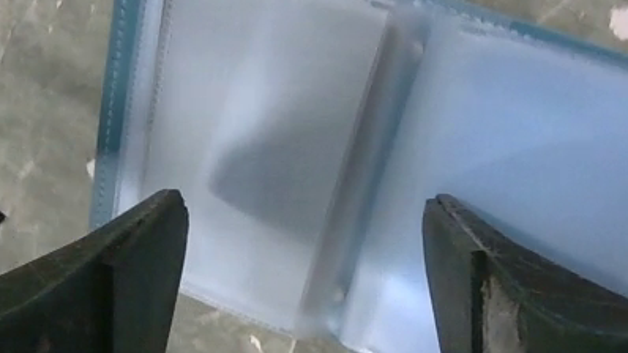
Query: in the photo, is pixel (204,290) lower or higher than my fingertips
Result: Lower.
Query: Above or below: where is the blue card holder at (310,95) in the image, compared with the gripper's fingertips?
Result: Above.
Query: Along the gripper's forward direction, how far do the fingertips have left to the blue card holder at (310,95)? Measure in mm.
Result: 20 mm.
